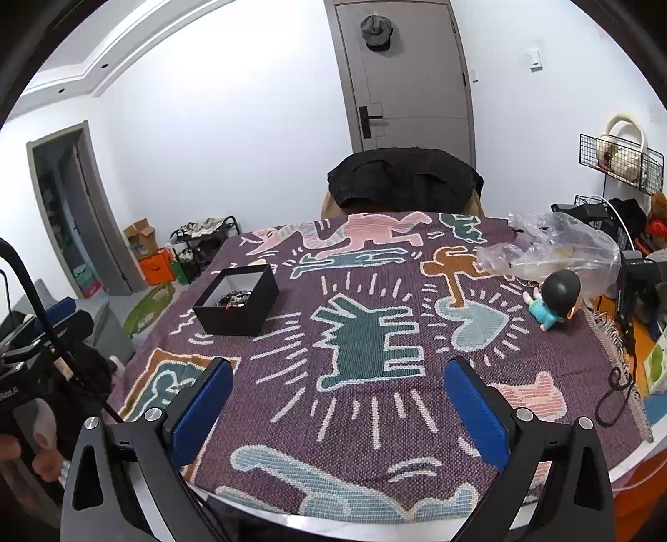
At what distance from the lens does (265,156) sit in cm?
166.8

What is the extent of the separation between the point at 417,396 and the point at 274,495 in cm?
18.2

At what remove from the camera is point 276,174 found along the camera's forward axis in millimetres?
1749

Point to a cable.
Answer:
(614, 387)

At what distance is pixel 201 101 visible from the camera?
4.548ft

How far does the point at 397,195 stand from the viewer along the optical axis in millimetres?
759

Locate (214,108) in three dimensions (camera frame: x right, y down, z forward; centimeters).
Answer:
(-93.8, -135.5, 143.5)

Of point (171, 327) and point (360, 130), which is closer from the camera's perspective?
point (171, 327)

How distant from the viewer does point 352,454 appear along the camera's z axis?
0.693 ft

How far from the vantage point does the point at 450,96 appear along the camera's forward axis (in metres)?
1.271

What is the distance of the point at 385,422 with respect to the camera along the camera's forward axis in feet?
0.768

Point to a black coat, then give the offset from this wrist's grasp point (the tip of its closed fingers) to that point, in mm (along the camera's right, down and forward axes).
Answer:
[404,179], offset (209, -373, 610)

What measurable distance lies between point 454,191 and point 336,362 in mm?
621

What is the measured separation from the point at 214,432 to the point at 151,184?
2.495 meters

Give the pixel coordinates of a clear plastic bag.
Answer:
[550,246]

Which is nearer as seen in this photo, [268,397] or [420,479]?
[420,479]

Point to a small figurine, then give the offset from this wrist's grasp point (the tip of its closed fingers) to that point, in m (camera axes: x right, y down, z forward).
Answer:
(554, 298), offset (0.279, -0.022, 0.114)

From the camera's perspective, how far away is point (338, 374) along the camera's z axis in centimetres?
29.6

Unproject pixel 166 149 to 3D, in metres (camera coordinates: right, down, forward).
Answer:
(-1.475, -1.180, 1.611)

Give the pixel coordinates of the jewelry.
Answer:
(234,298)

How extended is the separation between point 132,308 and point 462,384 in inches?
113.85

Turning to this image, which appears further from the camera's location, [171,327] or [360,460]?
[171,327]

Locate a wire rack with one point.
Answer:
(617, 159)
